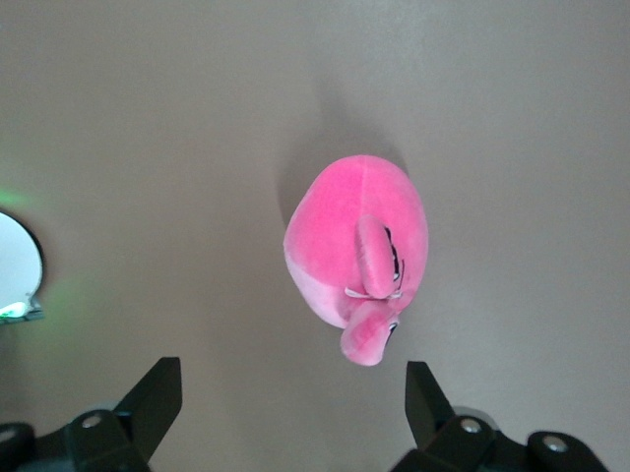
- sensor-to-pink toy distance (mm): 291
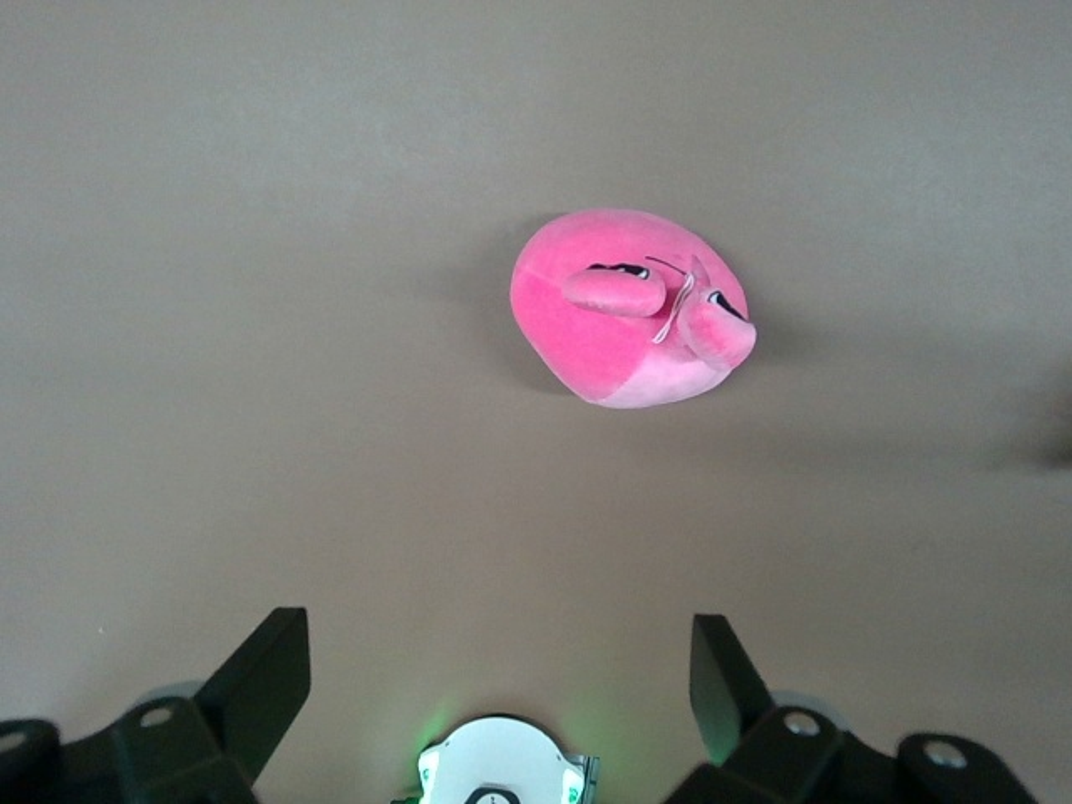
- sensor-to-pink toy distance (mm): 389
